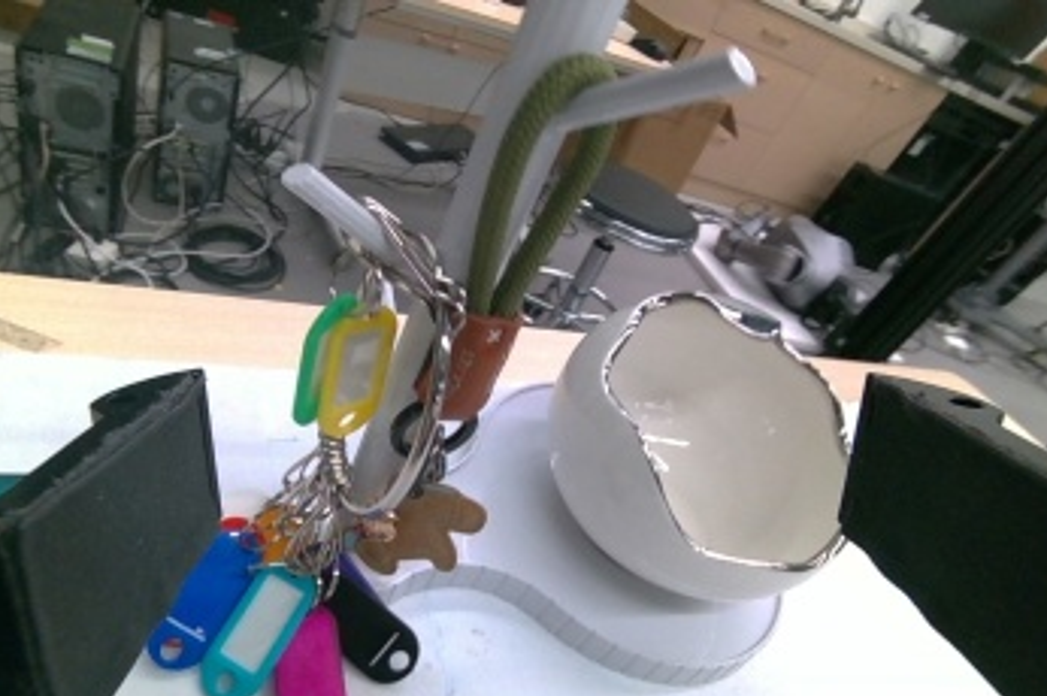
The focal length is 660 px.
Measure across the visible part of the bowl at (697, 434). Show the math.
Physical size ≈ 12.5 cm
Opposite edges: (697, 295), (697, 597)
Size in pixels = 597 - 295 = 302 px
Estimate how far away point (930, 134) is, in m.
3.108
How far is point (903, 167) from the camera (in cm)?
315.7
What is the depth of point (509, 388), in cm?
36.5
